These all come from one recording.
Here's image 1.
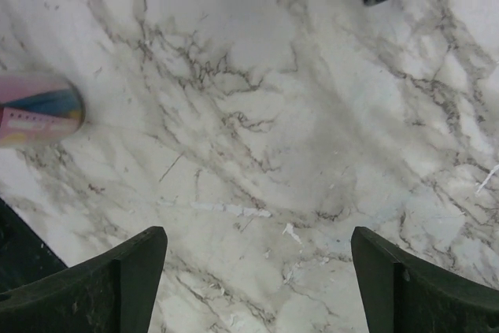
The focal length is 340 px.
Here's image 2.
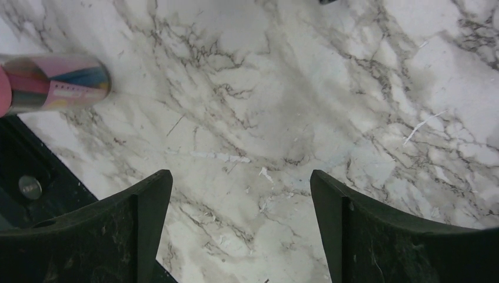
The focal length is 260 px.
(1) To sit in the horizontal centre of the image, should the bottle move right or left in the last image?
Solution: Right
